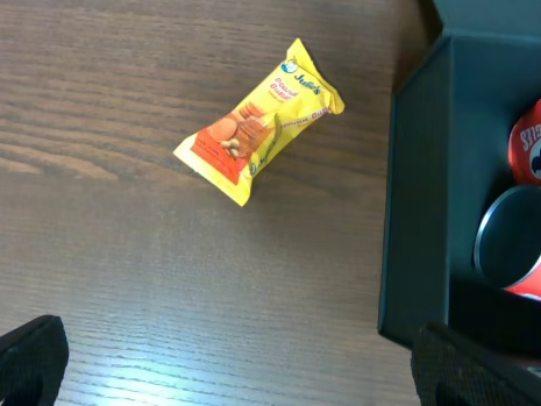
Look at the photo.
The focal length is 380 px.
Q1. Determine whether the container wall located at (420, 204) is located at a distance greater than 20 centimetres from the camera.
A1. yes

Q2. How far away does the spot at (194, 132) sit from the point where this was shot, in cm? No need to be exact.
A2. about 29 centimetres

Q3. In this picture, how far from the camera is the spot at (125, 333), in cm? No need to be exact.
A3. about 26 centimetres

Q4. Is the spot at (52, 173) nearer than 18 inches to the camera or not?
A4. yes

